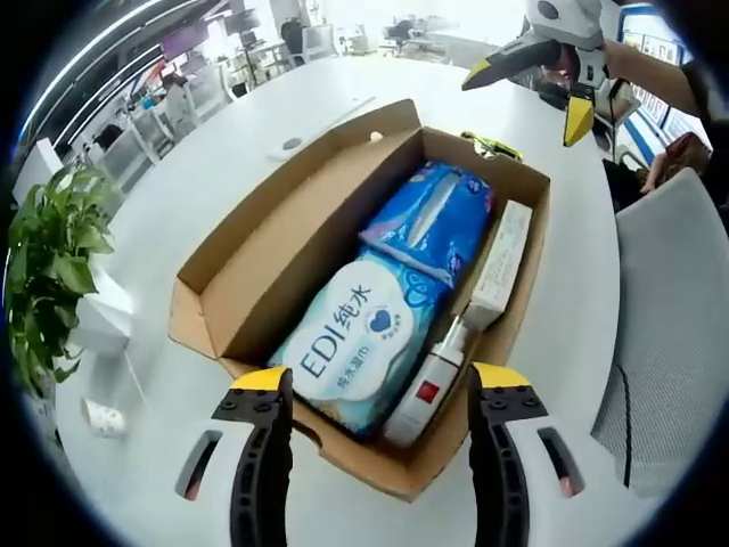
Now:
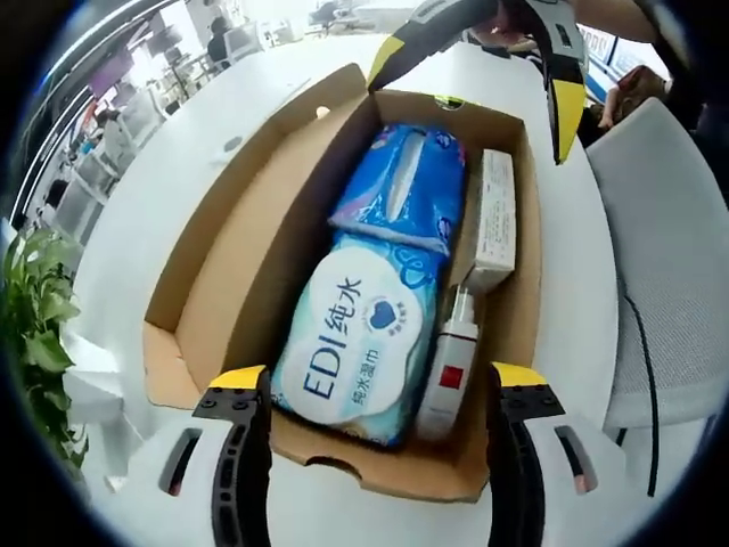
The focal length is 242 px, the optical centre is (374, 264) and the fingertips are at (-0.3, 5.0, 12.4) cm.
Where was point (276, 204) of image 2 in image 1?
[319, 208]
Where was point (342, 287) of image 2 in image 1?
[354, 291]
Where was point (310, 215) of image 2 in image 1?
[345, 225]
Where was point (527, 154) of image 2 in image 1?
[546, 211]
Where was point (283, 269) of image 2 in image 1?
[312, 263]
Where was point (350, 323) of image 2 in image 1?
[353, 321]
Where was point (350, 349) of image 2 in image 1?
[347, 342]
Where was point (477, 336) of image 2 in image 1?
[461, 364]
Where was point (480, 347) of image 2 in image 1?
[461, 375]
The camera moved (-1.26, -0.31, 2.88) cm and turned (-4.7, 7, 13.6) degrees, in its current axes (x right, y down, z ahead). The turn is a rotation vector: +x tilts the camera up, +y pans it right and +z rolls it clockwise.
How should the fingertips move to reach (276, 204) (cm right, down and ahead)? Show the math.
In image 1: (319, 208)
Lens distortion: small
Without the rotation = (319, 208) rotated by (4.7, -7, -13.6) degrees = (271, 203)
Shift in x = 271 − 276 = -5 px, too small to triangulate
Depth by eye ≈ 15.9 cm
Right of the camera ≈ -7.0 cm
Down from the camera ≈ -4.3 cm
Offset = (right, down, depth) − fingertips = (-7.0, -4.3, 15.9) − (-0.3, 5.0, 12.4) = (-6.7, -9.3, 3.5) cm
Is that point where the fingertips would close? no
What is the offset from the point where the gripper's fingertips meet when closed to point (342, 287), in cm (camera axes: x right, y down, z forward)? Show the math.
In image 1: (354, 291)
Lens distortion: small
Without the rotation = (354, 291) rotated by (4.7, -7, -13.6) degrees = (329, 279)
Shift in x = 329 − 342 = -13 px
Pixels from centre = 329 − 374 = -45 px
Depth = (focal length × move right − pixels from centre × move ahead) / shift = (242 × (-1.26) − (-45) × 2.88) / (-13) = (-304.92 − (-129.6)) / (-13) = -175.32 / (-13) = 13.5 cm
Right of the camera = (x − centre x) × depth / focal length = (342 − 374) × 13.5 / 242 = -1.8 cm
Down from the camera = (y − centre y) × depth / focal length = (287 − 264) × 13.5 / 242 = 1.3 cm
Offset = (right, down, depth) − fingertips = (-1.8, 1.3, 13.5) − (-0.3, 5.0, 12.4) = (-1.5, -3.7, 1.1) cm
Is that point where the fingertips would close? no
